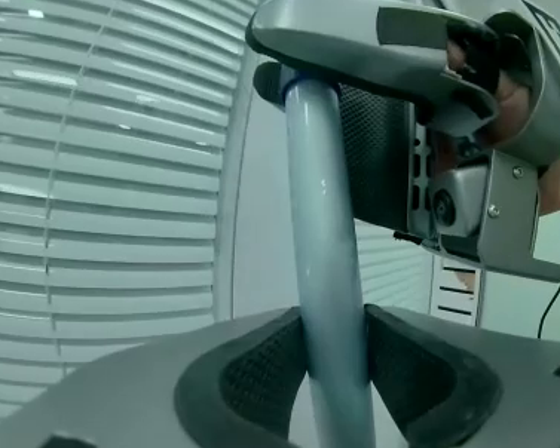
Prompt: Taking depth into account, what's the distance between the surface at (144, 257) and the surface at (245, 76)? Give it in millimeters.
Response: I get 217 millimeters.

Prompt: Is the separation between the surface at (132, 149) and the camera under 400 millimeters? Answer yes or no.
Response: yes

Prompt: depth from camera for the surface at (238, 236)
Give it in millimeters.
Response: I'd estimate 239 millimeters.

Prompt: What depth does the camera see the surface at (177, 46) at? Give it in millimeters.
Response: About 189 millimeters.

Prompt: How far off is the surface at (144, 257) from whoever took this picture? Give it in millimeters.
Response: Looks like 195 millimeters.

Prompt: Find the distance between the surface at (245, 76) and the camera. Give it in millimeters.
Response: 230 millimeters from the camera.

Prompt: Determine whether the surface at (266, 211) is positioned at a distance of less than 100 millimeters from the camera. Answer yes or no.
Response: no

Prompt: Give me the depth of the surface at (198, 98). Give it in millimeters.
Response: Somewhere near 208 millimeters.

